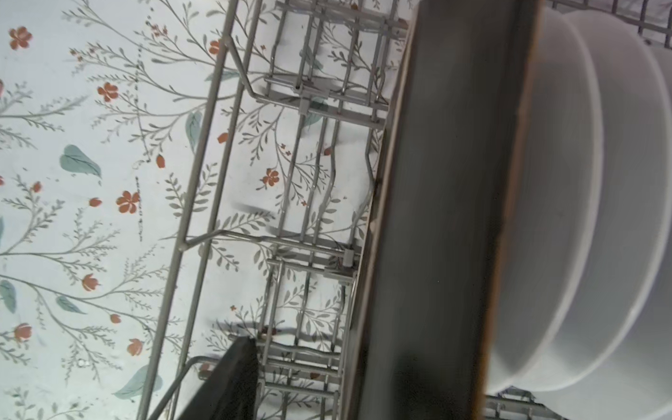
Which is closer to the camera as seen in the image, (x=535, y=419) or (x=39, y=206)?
(x=39, y=206)

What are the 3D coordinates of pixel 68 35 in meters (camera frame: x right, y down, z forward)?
(-0.209, -0.127, 0.233)

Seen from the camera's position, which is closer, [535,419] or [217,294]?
[217,294]

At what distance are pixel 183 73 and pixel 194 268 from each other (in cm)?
14.5

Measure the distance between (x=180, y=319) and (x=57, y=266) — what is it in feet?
0.315

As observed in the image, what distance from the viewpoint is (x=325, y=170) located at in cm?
26.3

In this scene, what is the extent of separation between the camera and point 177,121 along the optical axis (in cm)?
24.7

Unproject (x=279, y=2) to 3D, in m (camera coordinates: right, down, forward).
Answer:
(-0.047, -0.161, 0.250)

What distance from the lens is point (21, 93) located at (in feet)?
0.756

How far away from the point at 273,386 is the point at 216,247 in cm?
10.8

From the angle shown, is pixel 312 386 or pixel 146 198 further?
pixel 312 386

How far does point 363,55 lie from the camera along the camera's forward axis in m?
0.264

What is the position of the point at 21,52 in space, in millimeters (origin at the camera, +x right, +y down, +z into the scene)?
(-241, -112, 229)

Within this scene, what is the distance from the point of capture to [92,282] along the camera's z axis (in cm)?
24.2

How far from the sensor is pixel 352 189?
266 mm

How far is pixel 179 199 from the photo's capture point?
0.249 metres

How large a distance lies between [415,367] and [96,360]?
0.891 feet

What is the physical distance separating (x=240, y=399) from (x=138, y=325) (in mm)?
214

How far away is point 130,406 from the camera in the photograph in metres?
0.249

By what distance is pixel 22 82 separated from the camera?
0.230 m

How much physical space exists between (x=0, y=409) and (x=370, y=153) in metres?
0.320
